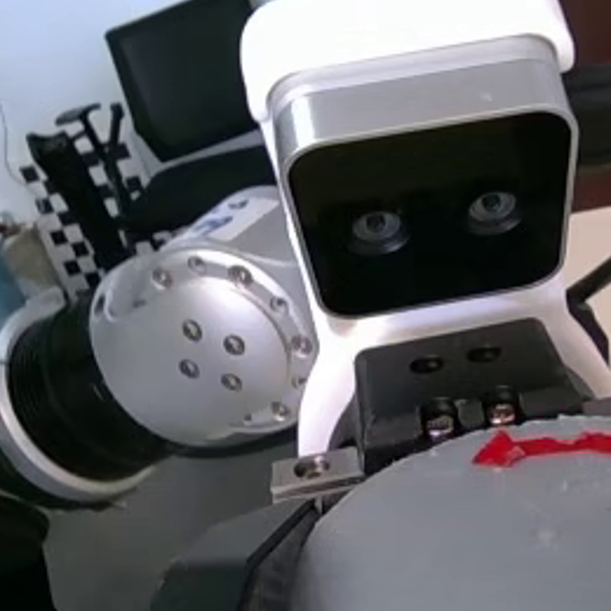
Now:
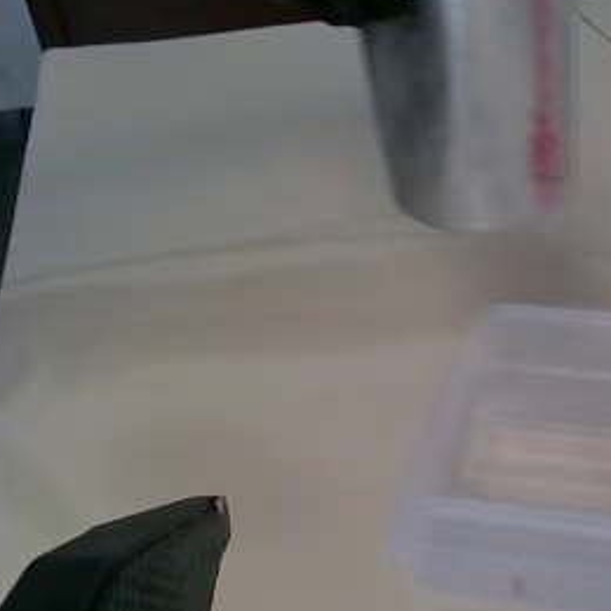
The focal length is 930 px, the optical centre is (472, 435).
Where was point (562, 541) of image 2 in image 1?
out of view
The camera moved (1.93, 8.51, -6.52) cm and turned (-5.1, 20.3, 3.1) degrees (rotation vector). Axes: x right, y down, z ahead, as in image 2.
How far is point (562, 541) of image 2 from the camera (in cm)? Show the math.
In image 1: out of view, so can't triangulate
Depth ~ 26.3 cm
